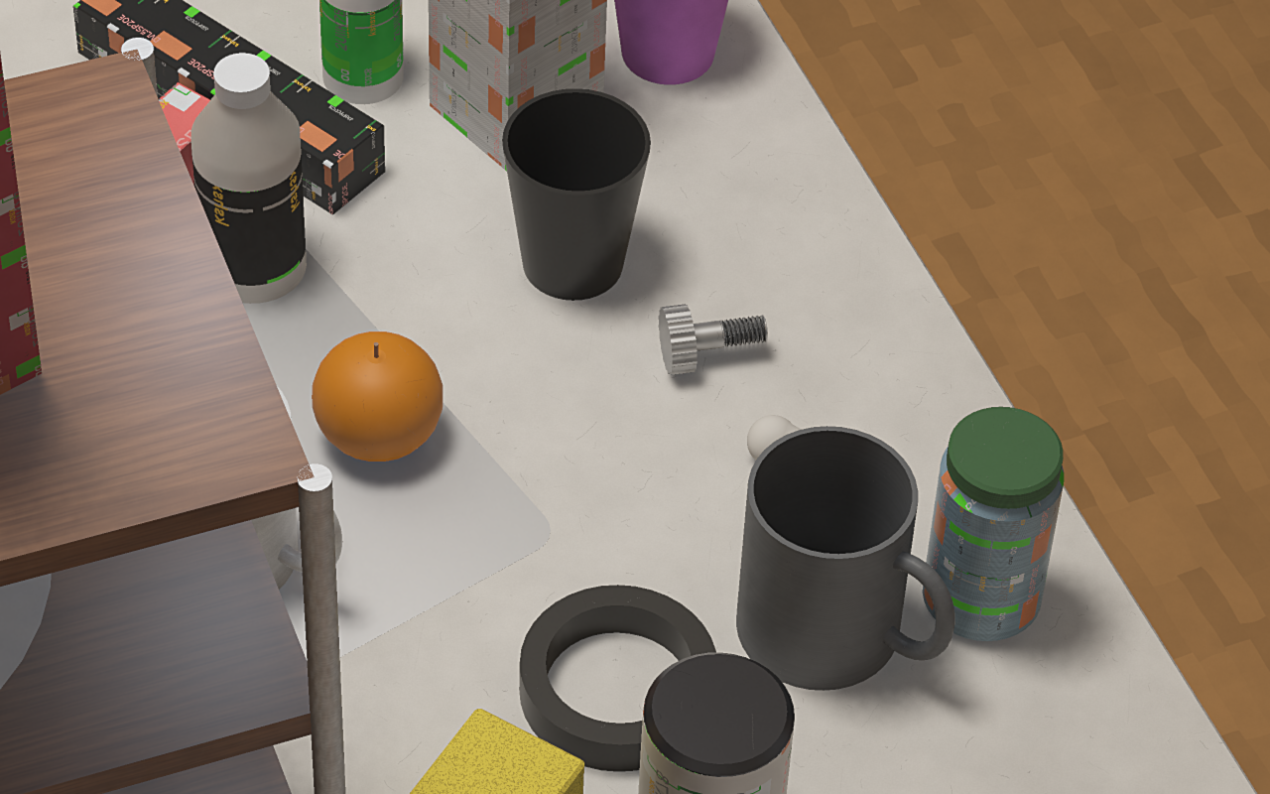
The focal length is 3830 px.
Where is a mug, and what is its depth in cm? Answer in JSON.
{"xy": [832, 595], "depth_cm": 194.7}
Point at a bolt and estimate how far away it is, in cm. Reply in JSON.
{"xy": [701, 335], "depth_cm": 213.4}
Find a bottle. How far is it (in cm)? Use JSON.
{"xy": [251, 180], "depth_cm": 209.6}
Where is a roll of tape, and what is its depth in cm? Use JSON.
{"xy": [584, 623], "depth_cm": 201.5}
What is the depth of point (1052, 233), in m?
3.339
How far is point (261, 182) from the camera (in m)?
2.099
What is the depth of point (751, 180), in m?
2.248
